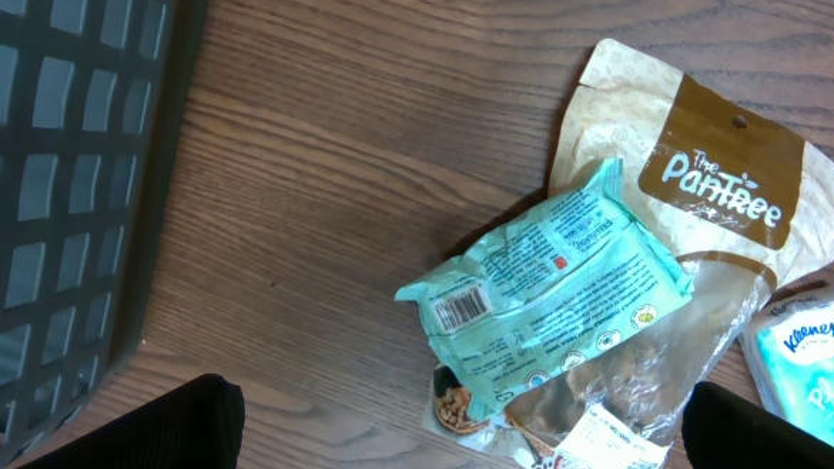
Input: If a rail moved the gripper sideways until it reached the brown PanTree pouch, would it carry the gripper left or right in the camera image?
Output: right
Input: Would nudging the brown PanTree pouch rightward in the camera's view give it more room from the teal packet located at (568, 278)?
Output: yes
Input: Does moving the teal packet located at (568, 278) to the image centre require decreasing its x-coordinate?
Output: yes
Input: To tow the dark lattice basket located at (100, 37) closer to the centre of the photo, which side of it should the rope be tied to, left or right?
Output: right
Input: Which direction of camera yaw, left or right, would bring the dark lattice basket located at (100, 37) closer to the middle of the image?
Output: left
